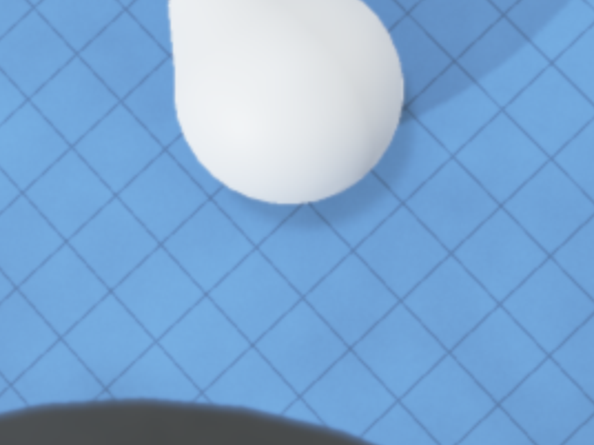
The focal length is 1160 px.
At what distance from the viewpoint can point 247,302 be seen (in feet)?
0.94

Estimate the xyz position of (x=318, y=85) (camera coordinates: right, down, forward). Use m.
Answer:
(0.004, -0.028, 0.237)

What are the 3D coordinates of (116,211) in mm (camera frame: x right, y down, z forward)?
(-45, -3, 289)

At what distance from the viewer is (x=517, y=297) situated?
0.28 metres

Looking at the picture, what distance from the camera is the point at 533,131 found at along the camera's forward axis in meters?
0.28

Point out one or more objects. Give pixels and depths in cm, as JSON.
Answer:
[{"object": "bulb", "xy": [260, 45], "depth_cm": 23.8}]

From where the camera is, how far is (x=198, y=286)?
0.940 feet

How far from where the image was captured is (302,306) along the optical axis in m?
0.28

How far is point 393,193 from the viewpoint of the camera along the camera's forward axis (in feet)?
0.93

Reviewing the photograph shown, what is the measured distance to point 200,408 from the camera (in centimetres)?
6.9

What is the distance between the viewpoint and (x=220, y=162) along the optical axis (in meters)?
0.25
